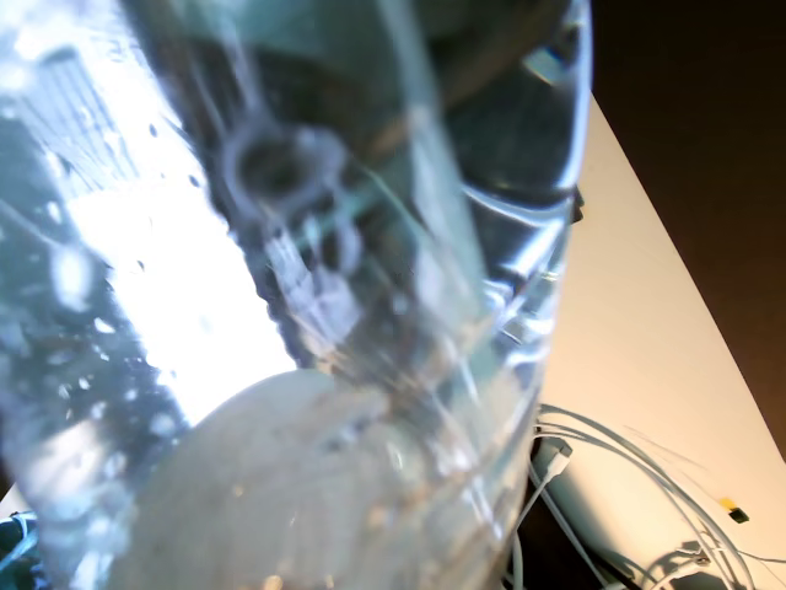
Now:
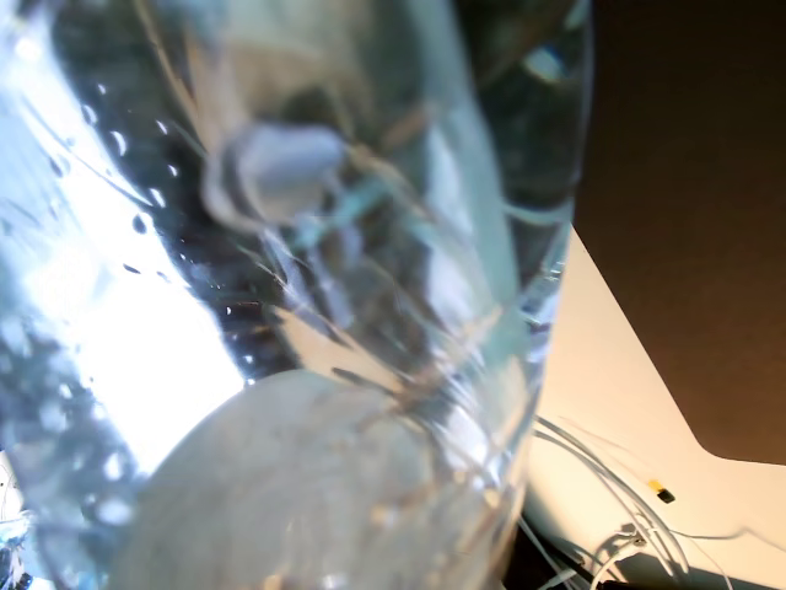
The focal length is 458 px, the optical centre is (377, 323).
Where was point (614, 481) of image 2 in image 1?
[680, 496]
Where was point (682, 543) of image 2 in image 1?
[750, 566]
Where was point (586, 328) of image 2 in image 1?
[665, 334]
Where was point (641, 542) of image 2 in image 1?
[705, 561]
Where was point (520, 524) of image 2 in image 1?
[565, 532]
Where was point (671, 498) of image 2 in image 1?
[744, 518]
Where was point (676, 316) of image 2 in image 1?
[774, 326]
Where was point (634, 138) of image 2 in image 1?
[744, 132]
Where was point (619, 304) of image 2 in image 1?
[708, 310]
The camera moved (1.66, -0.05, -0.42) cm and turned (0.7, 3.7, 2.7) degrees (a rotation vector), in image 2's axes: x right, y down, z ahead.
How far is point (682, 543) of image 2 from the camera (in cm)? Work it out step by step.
Match in image 1: (750, 566)
Lens distortion: small
Without the rotation = (750, 566) rotated by (-0.7, -3.7, -2.7) degrees = (716, 545)
Shift in x = 716 − 682 = 34 px
Pixels from centre = 716 − 377 = 339 px
Depth = (focal length × move right − pixels from centre × move ahead) ÷ shift = (458 × 1.66 − 339 × (-0.42)) ÷ 34 = (760.28 − (-142.38)) ÷ 34 = 902.66 ÷ 34 = 26.5 cm
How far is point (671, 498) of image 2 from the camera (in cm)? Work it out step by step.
Match in image 1: (744, 518)
Lens distortion: small
Without the rotation = (744, 518) rotated by (-0.7, -3.7, -2.7) degrees = (708, 499)
Shift in x = 708 − 671 = 37 px
Pixels from centre = 708 − 377 = 331 px
Depth = (focal length × move right − pixels from centre × move ahead) ÷ shift = (458 × 1.66 − 331 × (-0.42)) ÷ 37 = (760.28 − (-139.02)) ÷ 37 = 899.3 ÷ 37 = 24.3 cm
